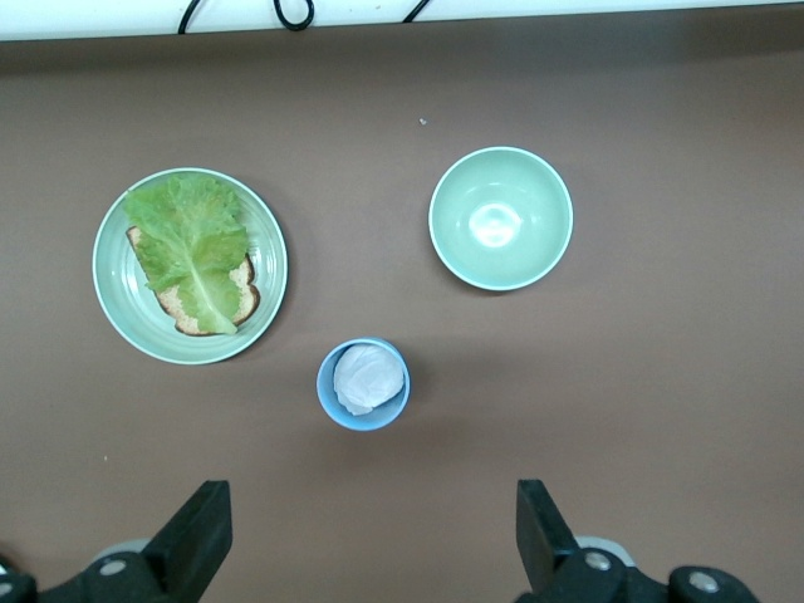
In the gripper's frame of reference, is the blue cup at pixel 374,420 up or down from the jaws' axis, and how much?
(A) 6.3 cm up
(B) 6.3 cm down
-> B
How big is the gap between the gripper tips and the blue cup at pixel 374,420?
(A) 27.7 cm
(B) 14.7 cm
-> A
